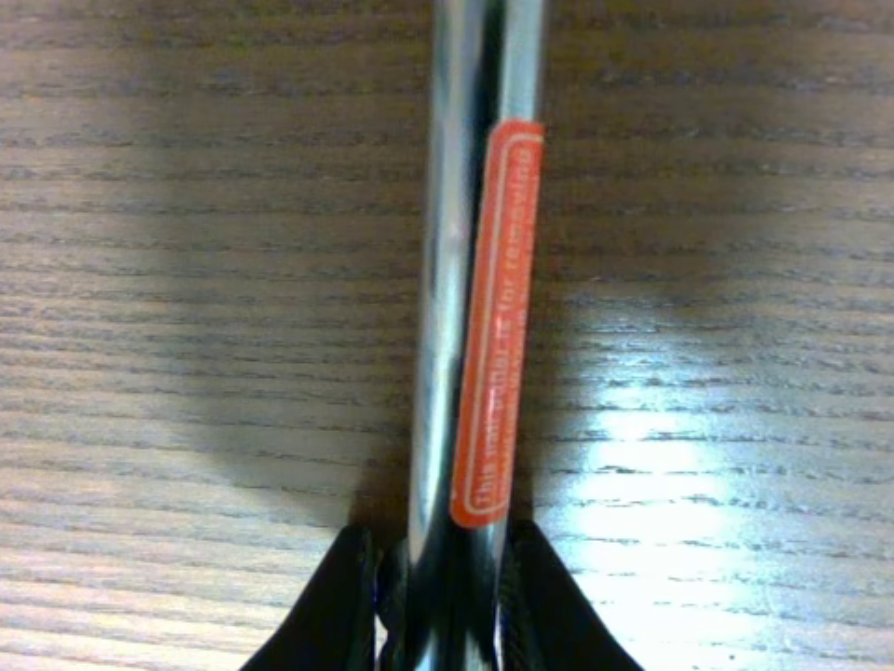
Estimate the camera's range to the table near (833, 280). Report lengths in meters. 0.076 m
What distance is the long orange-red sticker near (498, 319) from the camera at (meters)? 0.072 m
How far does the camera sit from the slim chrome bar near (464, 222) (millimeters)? 70 mm
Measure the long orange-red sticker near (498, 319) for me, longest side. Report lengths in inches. 2.0 in
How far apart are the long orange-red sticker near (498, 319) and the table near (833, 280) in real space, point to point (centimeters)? 4.3 cm
